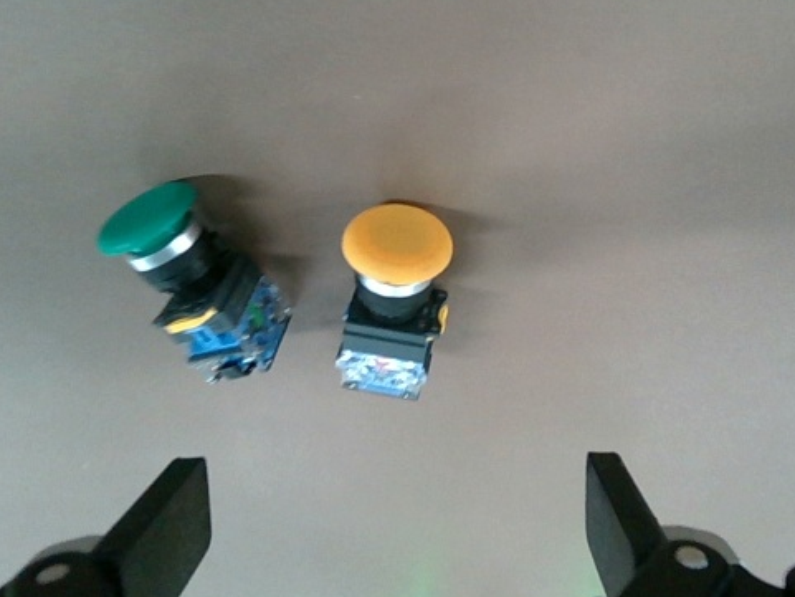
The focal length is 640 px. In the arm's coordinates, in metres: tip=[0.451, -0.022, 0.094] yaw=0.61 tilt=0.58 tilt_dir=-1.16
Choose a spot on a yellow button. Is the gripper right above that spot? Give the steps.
Yellow button: at (394, 295)
Where the gripper would land: (437, 271)
Error right in the image ≈ -0.015 m
Error up in the image ≈ -0.010 m
Image right, in the arm's axes = (cos(yaw), sin(yaw)) = (cos(0.61), sin(0.61)) = (0.820, 0.573)
Image up, in the arm's axes = (-sin(yaw), cos(yaw)) = (-0.573, 0.820)
Move = error right · image right + error up · image up = -0.015 · (0.820, 0.573) + (-0.010) · (-0.573, 0.820) = (-0.007, -0.017) m
Goal = tip + move = (0.451, -0.022) + (-0.007, -0.017) = (0.444, -0.039) m
Length of the move = √((-0.007)² + (-0.017)²) = 0.018 m
Lined up (within 0.02 m)? 0.018 < 0.02, so yes
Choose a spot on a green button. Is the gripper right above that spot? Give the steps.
Green button: at (189, 278)
Where the gripper would land: (437, 271)
Error right in the image ≈ -0.094 m
Error up in the image ≈ -0.010 m
Image right, in the arm's axes = (cos(yaw), sin(yaw)) = (cos(0.61), sin(0.61)) = (0.820, 0.573)
Image up, in the arm's axes = (-sin(yaw), cos(yaw)) = (-0.573, 0.820)
Move = error right · image right + error up · image up = -0.094 · (0.820, 0.573) + (-0.010) · (-0.573, 0.820) = (-0.071, -0.062) m
Goal = tip + move = (0.451, -0.022) + (-0.071, -0.062) = (0.380, -0.084) m
Length of the move = √((-0.071)² + (-0.062)²) = 0.094 m
Lined up (within 0.02 m)? 0.094 ≥ 0.02, so no
